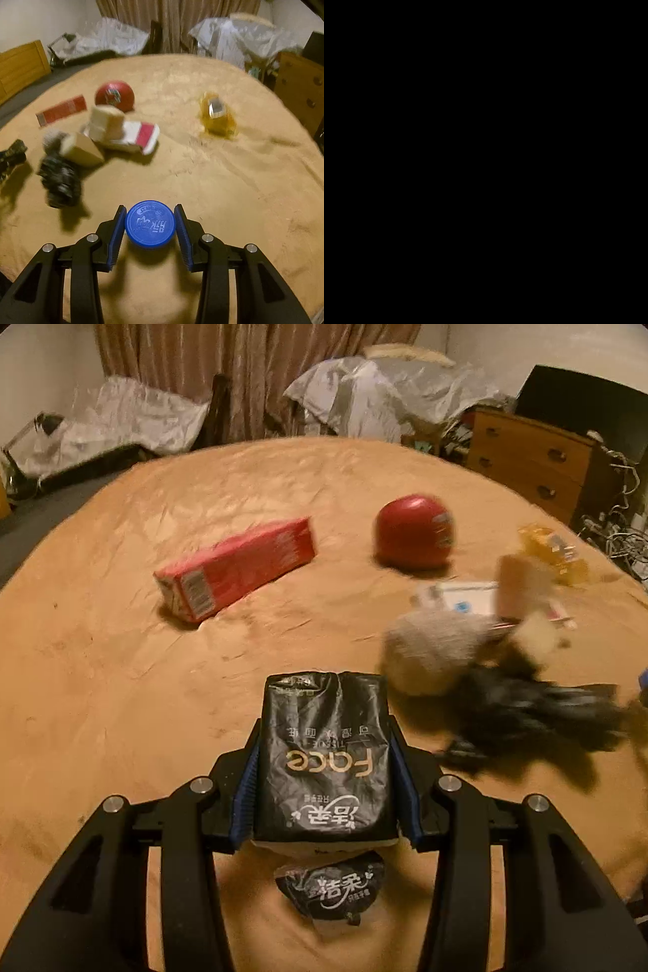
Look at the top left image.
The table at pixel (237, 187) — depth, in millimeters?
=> Somewhere near 163 millimeters.
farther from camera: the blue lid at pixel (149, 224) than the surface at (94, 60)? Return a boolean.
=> False
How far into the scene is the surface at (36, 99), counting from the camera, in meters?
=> The camera is 0.505 meters from the surface at (36, 99).
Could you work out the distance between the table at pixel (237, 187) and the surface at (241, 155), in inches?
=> The distance is about 2.3 inches.
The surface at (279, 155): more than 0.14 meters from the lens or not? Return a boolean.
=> True
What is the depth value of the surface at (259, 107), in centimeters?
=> Depth: 32.6 centimeters.
